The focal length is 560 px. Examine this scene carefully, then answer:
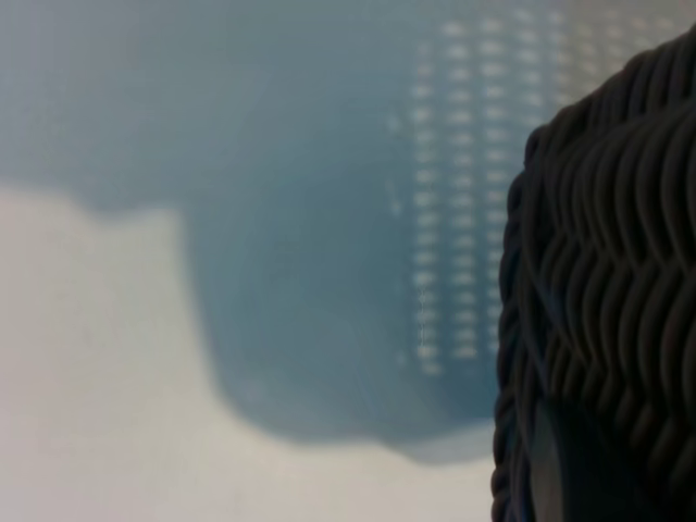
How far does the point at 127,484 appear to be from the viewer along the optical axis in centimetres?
17.6

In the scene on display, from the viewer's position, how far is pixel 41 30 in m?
0.153

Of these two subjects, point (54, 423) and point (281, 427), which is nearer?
point (54, 423)

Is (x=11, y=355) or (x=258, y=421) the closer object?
(x=11, y=355)

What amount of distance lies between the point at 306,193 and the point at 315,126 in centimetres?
2.2

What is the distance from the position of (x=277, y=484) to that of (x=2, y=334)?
3.91 inches

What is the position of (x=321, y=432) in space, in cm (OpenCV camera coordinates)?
(-1.2, 6.6, 20.0)

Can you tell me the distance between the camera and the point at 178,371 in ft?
0.583

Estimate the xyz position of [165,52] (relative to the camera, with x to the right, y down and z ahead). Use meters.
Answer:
(-0.055, -0.057, 0.165)

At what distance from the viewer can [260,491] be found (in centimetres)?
19.3

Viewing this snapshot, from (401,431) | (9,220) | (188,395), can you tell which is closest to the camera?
(9,220)

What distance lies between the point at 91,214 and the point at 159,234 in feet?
0.063

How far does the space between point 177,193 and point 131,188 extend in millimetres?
13

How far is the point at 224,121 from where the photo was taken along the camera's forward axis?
0.174m

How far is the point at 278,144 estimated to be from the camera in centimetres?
18.2

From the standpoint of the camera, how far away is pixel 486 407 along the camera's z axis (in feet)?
0.746

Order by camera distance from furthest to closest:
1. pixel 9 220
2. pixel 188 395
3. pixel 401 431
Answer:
1. pixel 401 431
2. pixel 188 395
3. pixel 9 220

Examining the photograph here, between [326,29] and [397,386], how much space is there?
0.420 ft

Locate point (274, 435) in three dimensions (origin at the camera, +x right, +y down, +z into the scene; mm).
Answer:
(-27, 65, 193)

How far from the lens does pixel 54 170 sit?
15.8cm

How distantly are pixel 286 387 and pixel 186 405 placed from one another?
0.108 feet

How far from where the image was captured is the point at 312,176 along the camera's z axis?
0.187 meters

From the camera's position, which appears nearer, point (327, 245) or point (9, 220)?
point (9, 220)
